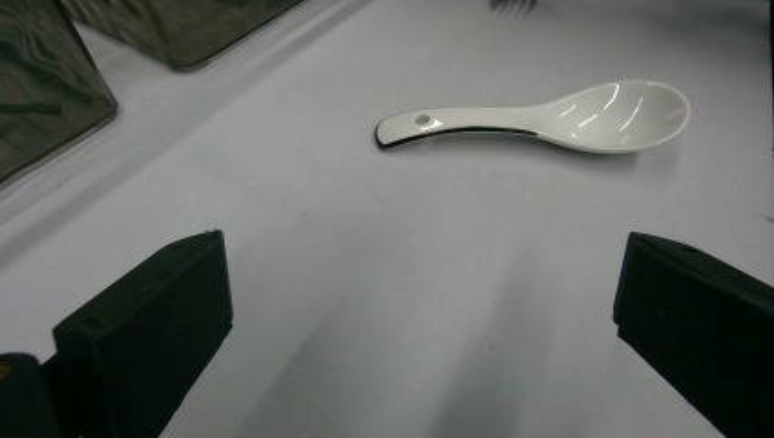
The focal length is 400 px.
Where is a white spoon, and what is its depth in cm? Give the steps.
Location: (619, 117)
Edge pixels: (389, 116), (689, 116)
Span in pixels = 689 − 389 = 300 px
Real span ≈ 12.7 cm
Depth = focal length × real span / span in pixels = 400 × 12.7 / 300 = 16.9 cm
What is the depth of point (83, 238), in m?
0.137
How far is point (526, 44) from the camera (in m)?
0.233
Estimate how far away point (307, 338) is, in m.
0.123
